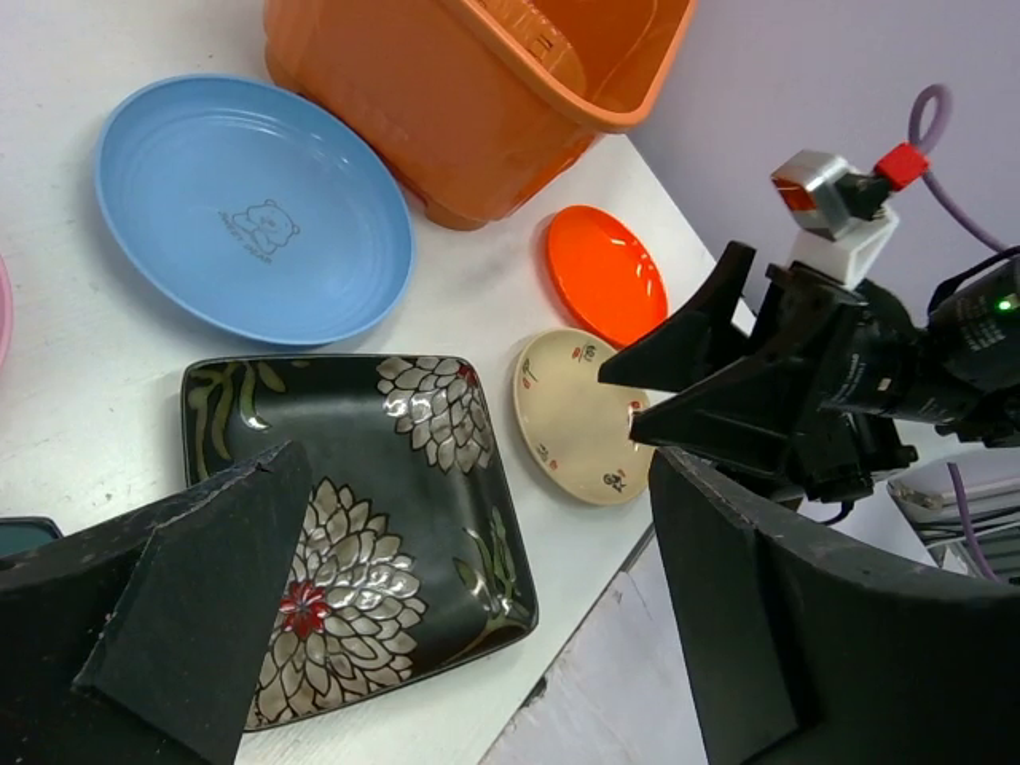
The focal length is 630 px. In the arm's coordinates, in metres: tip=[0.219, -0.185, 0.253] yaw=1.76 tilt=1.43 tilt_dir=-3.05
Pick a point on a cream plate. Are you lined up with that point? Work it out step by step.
Cream plate: pixel (576, 418)
Spot straight below the gripper: (228, 608)
Offset right in the image ~ 0.237 m
Offset up in the image ~ 0.176 m
Image right, in the arm's axes = (cos(yaw), sin(yaw)) = (cos(1.76), sin(1.76)) = (-0.188, 0.982)
Image up, in the arm's axes = (-sin(yaw), cos(yaw)) = (-0.982, -0.188)
Move = offset right * image right + offset up * image up = 0.237 * (-0.188, 0.982) + 0.176 * (-0.982, -0.188) = (-0.217, 0.200) m
New position = tip + move = (0.219, -0.185) + (-0.217, 0.200) = (0.002, 0.015) m
Length of the move = sqrt((-0.217)**2 + 0.200**2) = 0.295 m
Lined up (within 0.02 m)? 0.295 >= 0.02, so no
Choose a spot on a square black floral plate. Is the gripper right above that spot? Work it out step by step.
Square black floral plate: pixel (408, 585)
Spot straight below the gripper: (228, 608)
Offset right in the image ~ 0.097 m
Offset up in the image ~ 0.023 m
Image right, in the arm's axes = (cos(yaw), sin(yaw)) = (cos(1.76), sin(1.76)) = (-0.188, 0.982)
Image up, in the arm's axes = (-sin(yaw), cos(yaw)) = (-0.982, -0.188)
Move = offset right * image right + offset up * image up = 0.097 * (-0.188, 0.982) + 0.023 * (-0.982, -0.188) = (-0.041, 0.091) m
New position = tip + move = (0.219, -0.185) + (-0.041, 0.091) = (0.178, -0.094) m
Length of the move = sqrt((-0.041)**2 + 0.091**2) = 0.100 m
Lined up (within 0.02 m)? 0.100 >= 0.02, so no
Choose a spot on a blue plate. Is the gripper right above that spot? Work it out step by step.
Blue plate: pixel (246, 200)
Spot straight below the gripper: (228, 608)
Offset right in the image ~ -0.047 m, ignoring height (the point only appears right of the landing spot because of the viewpoint)
Offset up in the image ~ 0.253 m
Image right, in the arm's axes = (cos(yaw), sin(yaw)) = (cos(1.76), sin(1.76)) = (-0.188, 0.982)
Image up, in the arm's axes = (-sin(yaw), cos(yaw)) = (-0.982, -0.188)
Move = offset right * image right + offset up * image up = -0.047 * (-0.188, 0.982) + 0.253 * (-0.982, -0.188) = (-0.240, -0.094) m
New position = tip + move = (0.219, -0.185) + (-0.240, -0.094) = (-0.021, -0.279) m
Length of the move = sqrt((-0.240)**2 + (-0.094)**2) = 0.258 m
Lined up (within 0.02 m)? 0.258 >= 0.02, so no
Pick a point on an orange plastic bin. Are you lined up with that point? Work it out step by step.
Orange plastic bin: pixel (480, 96)
Spot straight below the gripper: (228, 608)
Offset right in the image ~ 0.058 m
Offset up in the image ~ 0.301 m
Image right, in the arm's axes = (cos(yaw), sin(yaw)) = (cos(1.76), sin(1.76)) = (-0.188, 0.982)
Image up, in the arm's axes = (-sin(yaw), cos(yaw)) = (-0.982, -0.188)
Move = offset right * image right + offset up * image up = 0.058 * (-0.188, 0.982) + 0.301 * (-0.982, -0.188) = (-0.306, 0.000) m
New position = tip + move = (0.219, -0.185) + (-0.306, 0.000) = (-0.087, -0.185) m
Length of the move = sqrt((-0.306)**2 + 0.000**2) = 0.306 m
Lined up (within 0.02 m)? 0.306 >= 0.02, so no
